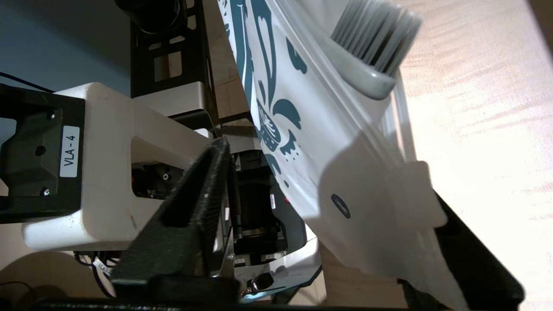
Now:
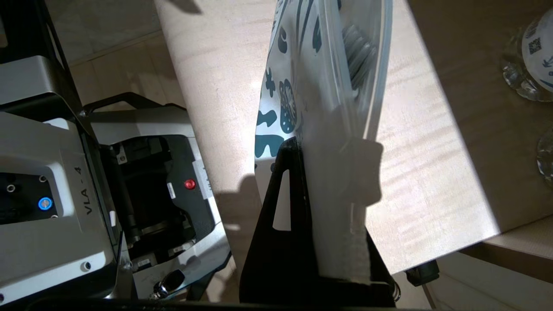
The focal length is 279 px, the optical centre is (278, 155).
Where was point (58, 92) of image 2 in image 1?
[206, 109]
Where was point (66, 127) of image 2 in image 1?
[207, 135]
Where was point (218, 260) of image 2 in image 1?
[305, 276]
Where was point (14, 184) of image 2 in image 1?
[168, 174]
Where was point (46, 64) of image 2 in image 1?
[201, 87]
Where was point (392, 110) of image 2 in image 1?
[509, 151]
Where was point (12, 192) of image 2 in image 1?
[166, 180]
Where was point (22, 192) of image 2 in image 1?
[171, 181]
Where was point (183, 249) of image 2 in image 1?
[274, 258]
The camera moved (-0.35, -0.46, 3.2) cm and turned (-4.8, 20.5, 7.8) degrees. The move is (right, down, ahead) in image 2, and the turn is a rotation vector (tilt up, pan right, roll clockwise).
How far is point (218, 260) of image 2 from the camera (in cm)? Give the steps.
In image 1: (305, 276)
Lens distortion: small
Without the rotation = (305, 276) rotated by (4.8, -20.5, -7.8) degrees = (219, 253)
Shift in y = 253 - 260 = -7 px, too small to triangulate
Depth by eye ≈ 71.8 cm
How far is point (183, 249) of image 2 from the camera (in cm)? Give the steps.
In image 1: (274, 258)
Lens distortion: small
Without the rotation = (274, 258) rotated by (4.8, -20.5, -7.8) degrees = (185, 244)
Shift in y = 244 - 249 = -5 px, too small to triangulate
Depth by eye ≈ 79.4 cm
